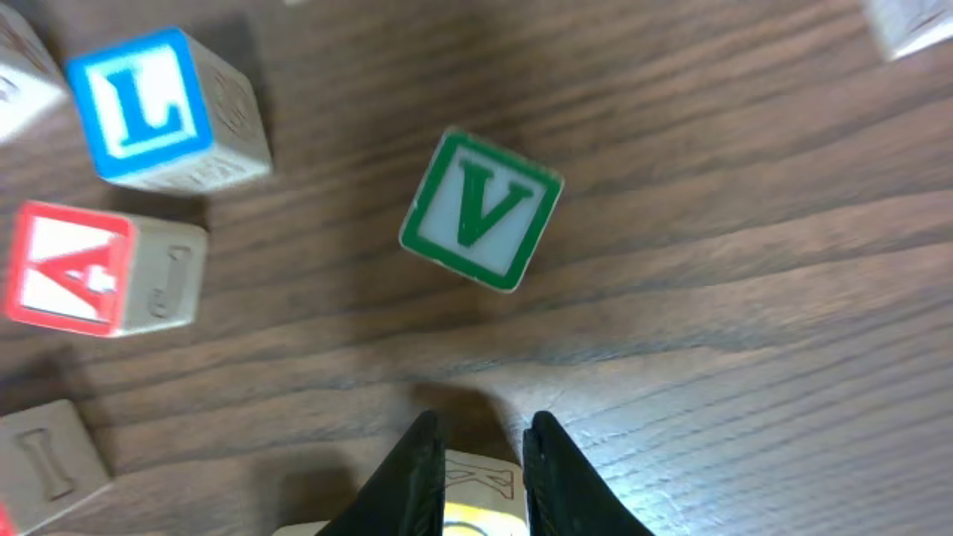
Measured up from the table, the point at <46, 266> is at 3cm.
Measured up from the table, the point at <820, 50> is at 0cm.
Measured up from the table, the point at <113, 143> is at 3cm.
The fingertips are 5cm off the table.
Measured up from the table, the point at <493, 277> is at 3cm.
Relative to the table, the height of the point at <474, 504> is 2cm.
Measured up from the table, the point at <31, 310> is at 3cm.
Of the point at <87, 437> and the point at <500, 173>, the point at <500, 173> is higher.
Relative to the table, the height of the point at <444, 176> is 3cm.
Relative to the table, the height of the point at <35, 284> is 3cm.
